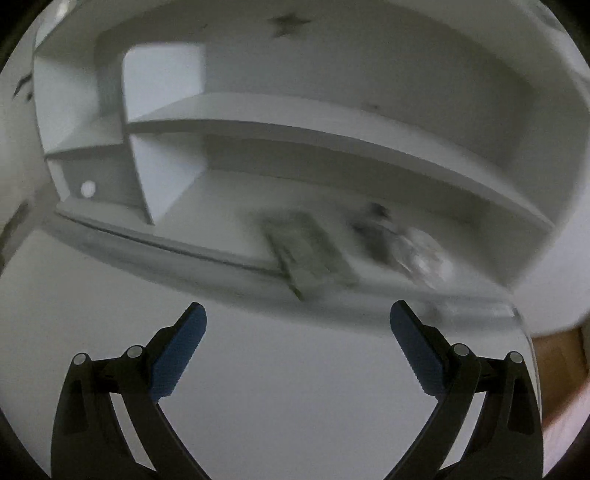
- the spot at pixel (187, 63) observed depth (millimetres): 225
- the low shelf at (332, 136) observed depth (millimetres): 178
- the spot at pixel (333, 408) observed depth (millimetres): 152
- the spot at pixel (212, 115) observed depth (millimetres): 187
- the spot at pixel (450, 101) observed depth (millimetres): 243
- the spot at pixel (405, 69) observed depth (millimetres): 230
